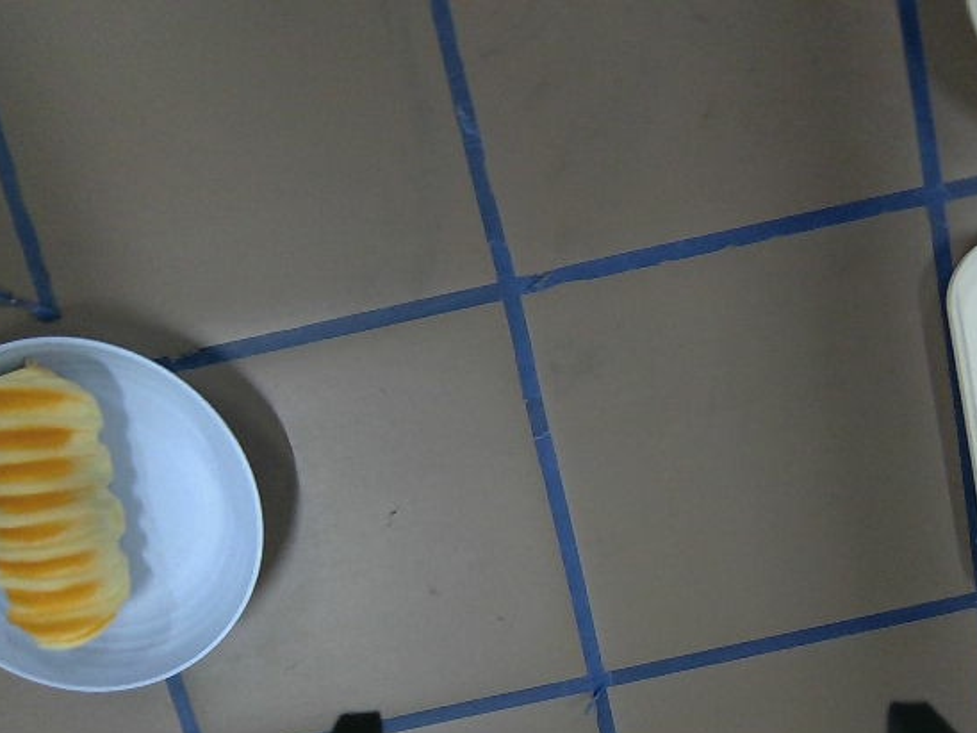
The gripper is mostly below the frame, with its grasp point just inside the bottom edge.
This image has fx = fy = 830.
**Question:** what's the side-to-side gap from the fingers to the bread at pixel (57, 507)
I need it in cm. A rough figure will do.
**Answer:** About 28 cm left, I think.

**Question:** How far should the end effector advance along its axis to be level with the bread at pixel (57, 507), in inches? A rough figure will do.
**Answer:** 11 in forward.

